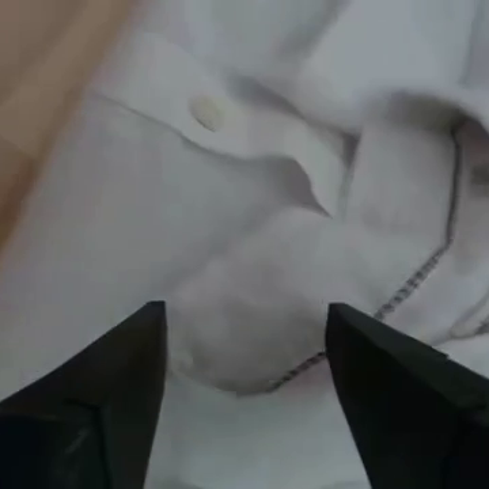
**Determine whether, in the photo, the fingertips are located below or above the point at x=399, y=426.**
The fingertips appear above the point at x=399, y=426 in the photo.

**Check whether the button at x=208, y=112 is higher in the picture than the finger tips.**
Yes.

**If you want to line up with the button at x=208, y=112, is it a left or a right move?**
Left, that's it.

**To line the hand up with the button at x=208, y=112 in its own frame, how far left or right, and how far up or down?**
Move 1.4 cm left and 4.7 cm up.

